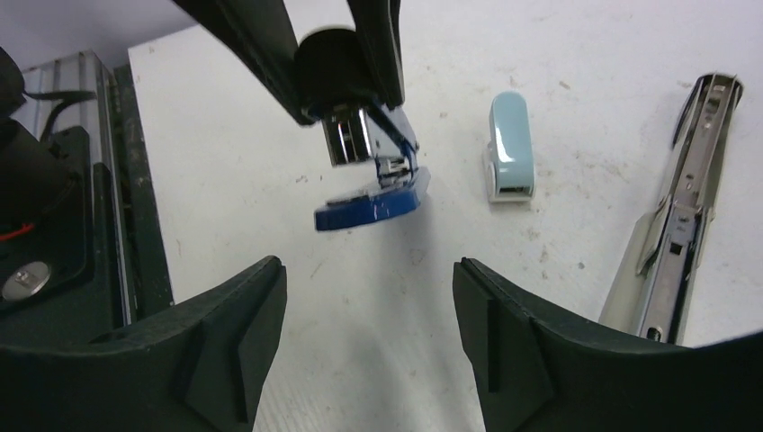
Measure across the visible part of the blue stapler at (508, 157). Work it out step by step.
Actual size ≈ 7.1 cm
Edge pixels: (505, 92), (510, 201)
Size in the image = √((510 - 505)² + (201 - 92)²) = 109 px
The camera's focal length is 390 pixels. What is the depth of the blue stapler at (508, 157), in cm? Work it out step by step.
Depth = focal length × actual size / size in the image = 390 × 7.1 / 109 = 25.4 cm
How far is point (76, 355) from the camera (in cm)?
4.5
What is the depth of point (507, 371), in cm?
9.4
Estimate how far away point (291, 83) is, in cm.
12.7
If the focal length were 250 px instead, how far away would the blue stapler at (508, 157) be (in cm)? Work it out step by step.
Depth = focal length × actual size / size in the image = 250 × 7.1 / 109 = 16.3 cm
